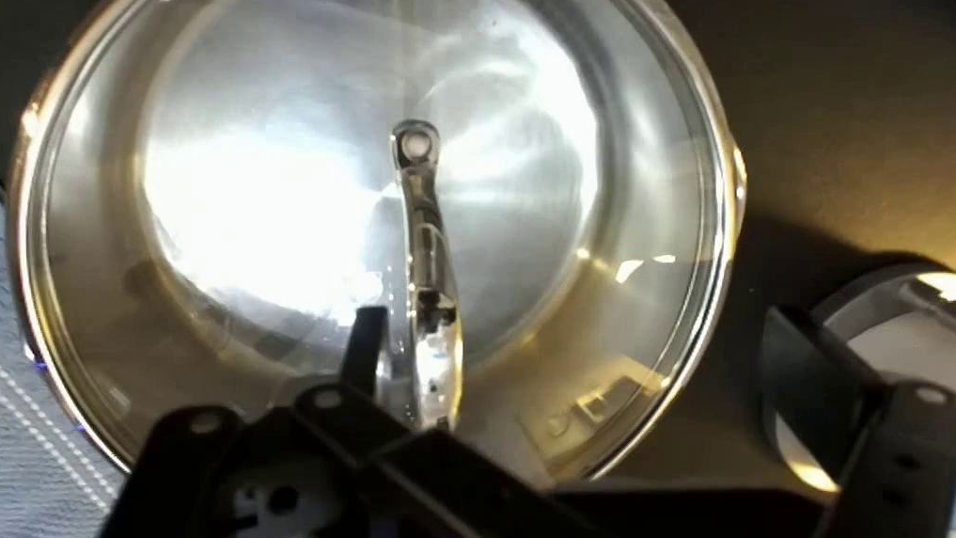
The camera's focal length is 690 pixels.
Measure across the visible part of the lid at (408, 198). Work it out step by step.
Physical size ≈ 24.4 cm
Opposite edges: (18, 181), (735, 214)
Size in pixels = √((735 - 18)² + (214 - 181)²) = 718 px
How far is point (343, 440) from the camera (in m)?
0.104
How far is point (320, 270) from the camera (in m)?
0.353
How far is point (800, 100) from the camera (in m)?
0.372
